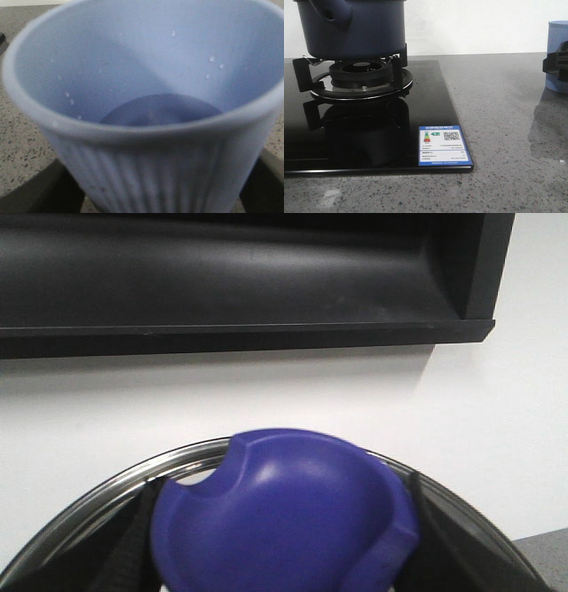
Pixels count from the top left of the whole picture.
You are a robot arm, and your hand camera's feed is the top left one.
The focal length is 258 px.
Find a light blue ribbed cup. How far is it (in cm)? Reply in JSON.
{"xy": [157, 99], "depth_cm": 12.3}
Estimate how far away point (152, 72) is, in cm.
12.0
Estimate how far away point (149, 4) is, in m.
0.105
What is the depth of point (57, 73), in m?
0.085
